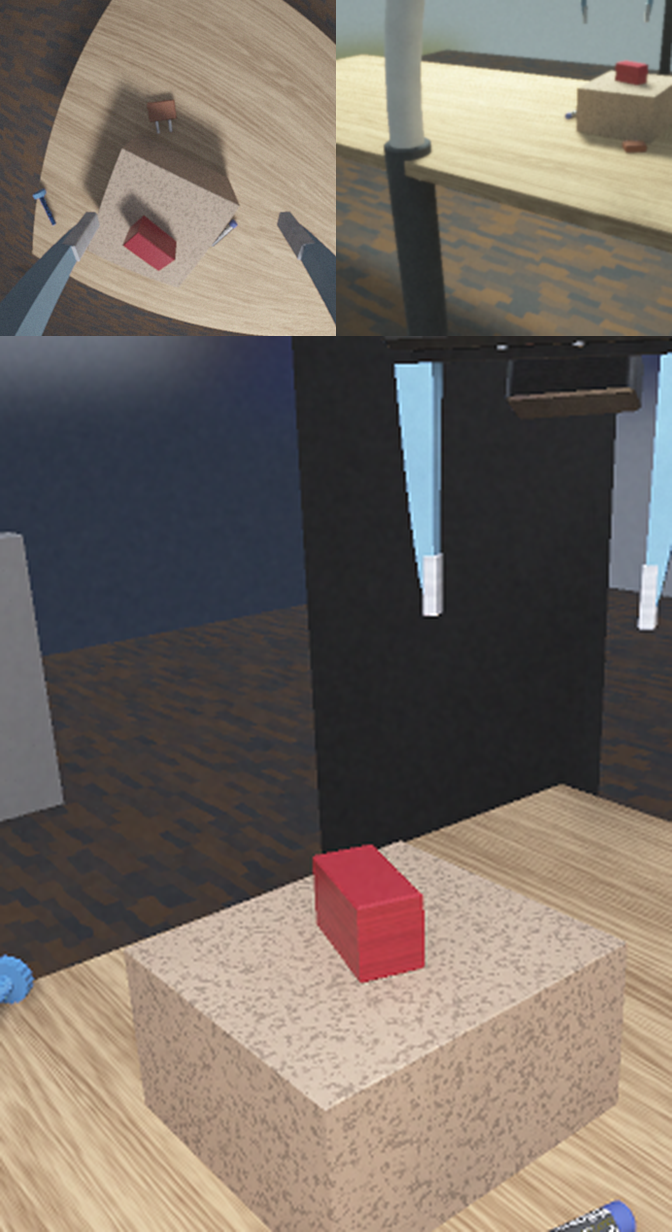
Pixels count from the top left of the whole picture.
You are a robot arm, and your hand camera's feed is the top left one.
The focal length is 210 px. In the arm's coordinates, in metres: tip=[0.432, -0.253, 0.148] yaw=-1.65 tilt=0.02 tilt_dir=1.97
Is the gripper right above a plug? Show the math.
Plug: pixel (161, 112)
Spot straight below the gripper: (190, 137)
Error right in the picture ≈ -0.040 m
Error up in the picture ≈ 0.040 m
Picture right, in the arm's axes = (cos(yaw), sin(yaw)) = (cos(-1.65), sin(-1.65)) = (-0.079, -0.997)
Picture up, in the arm's axes = (-sin(yaw), cos(yaw)) = (0.997, -0.079)
Move = error right × picture right + error up × picture up = -0.040 × (-0.079, -0.997) + 0.040 × (0.997, -0.079) = (0.043, 0.037) m
Target = tip + move = (0.432, -0.253) + (0.043, 0.037) = (0.475, -0.216) m
Distance to move = √(0.043² + 0.037²) = 0.057 m
Lined up (within 0.02 m)? 0.057 ≥ 0.02, so no
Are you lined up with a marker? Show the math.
Marker: pixel (225, 231)
Spot straight below the gripper: (190, 137)
Error right in the picture ≈ 0.063 m
Error up in the picture ≈ -0.163 m
Picture right, in the arm's axes = (cos(yaw), sin(yaw)) = (cos(-1.65), sin(-1.65)) = (-0.079, -0.997)
Picture up, in the arm's axes = (-sin(yaw), cos(yaw)) = (0.997, -0.079)
Move = error right × picture right + error up × picture up = 0.063 × (-0.079, -0.997) + (-0.163) × (0.997, -0.079) = (-0.167, -0.050) m
Target = tip + move = (0.432, -0.253) + (-0.167, -0.050) = (0.265, -0.303) m
Distance to move = √((-0.167)² + (-0.050)²) = 0.174 m
Lined up (within 0.02 m)? 0.174 ≥ 0.02, so no
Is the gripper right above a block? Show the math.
Block: pixel (151, 244)
Spot straight below the gripper: (190, 137)
Error right in the picture ≈ -0.044 m
Error up in the picture ≈ -0.095 m
Picture right, in the arm's axes = (cos(yaw), sin(yaw)) = (cos(-1.65), sin(-1.65)) = (-0.079, -0.997)
Picture up, in the arm's axes = (-sin(yaw), cos(yaw)) = (0.997, -0.079)
Move = error right × picture right + error up × picture up = -0.044 × (-0.079, -0.997) + (-0.095) × (0.997, -0.079) = (-0.091, 0.051) m
Target = tip + move = (0.432, -0.253) + (-0.091, 0.051) = (0.341, -0.202) m
Distance to move = √((-0.091)² + 0.051²) = 0.104 m
Lined up (within 0.02 m)? 0.104 ≥ 0.02, so no
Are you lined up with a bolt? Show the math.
Bolt: pixel (45, 205)
Spot straight below the gripper: (190, 137)
Error right in the picture ≈ -0.283 m
Error up in the picture ≈ -0.119 m
Picture right, in the arm's axes = (cos(yaw), sin(yaw)) = (cos(-1.65), sin(-1.65)) = (-0.079, -0.997)
Picture up, in the arm's axes = (-sin(yaw), cos(yaw)) = (0.997, -0.079)
Move = error right × picture right + error up × picture up = -0.283 × (-0.079, -0.997) + (-0.119) × (0.997, -0.079) = (-0.096, 0.292) m
Target = tip + move = (0.432, -0.253) + (-0.096, 0.292) = (0.336, 0.039) m
Distance to move = √((-0.096)² + 0.292²) = 0.307 m
Lined up (within 0.02 m)? 0.307 ≥ 0.02, so no
